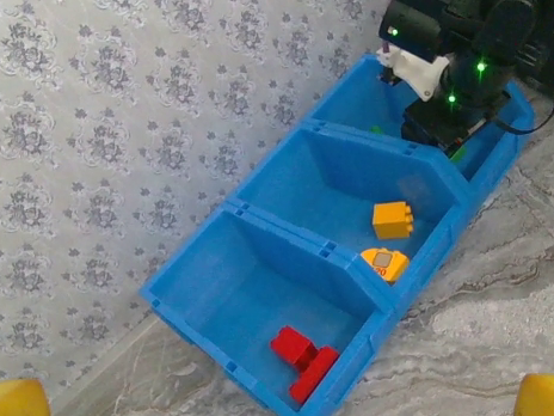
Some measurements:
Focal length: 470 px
Determine the additional camera distance of the spot at pixel (102,145) over the spot at pixel (402,46). A rough figure will do.
Answer: 0.11 meters
Tell me how far into the scene the spot at pixel (92,199) sits, measured from the camera. A rough figure will do.
Answer: 0.57 meters
what is distance of the spot at pixel (29,240) to the camera
A rough figure will do.
Answer: 0.54 meters
At what distance from the camera does the spot at pixel (140,148) appear? A rough figure will do.
Answer: 0.58 meters
Let me know the depth of the spot at pixel (437,124). A rough figure will do.
Answer: 0.50 meters
Tell me how far it is between the spot at pixel (166,24) and the spot at pixel (29,240). A rough figure will do.
Answer: 0.30 meters
Depth of the spot at pixel (166,24) from the viewer? A rough figure will do.
Answer: 0.55 meters
